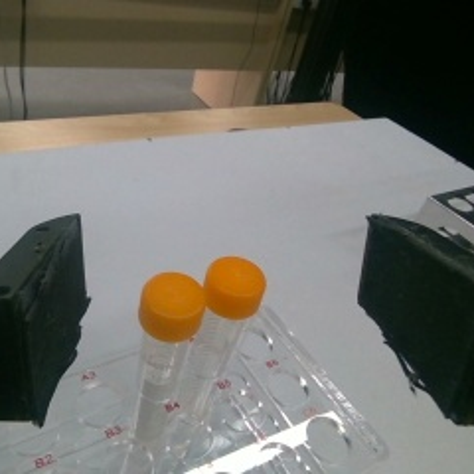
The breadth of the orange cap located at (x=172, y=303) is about 2.0 cm.
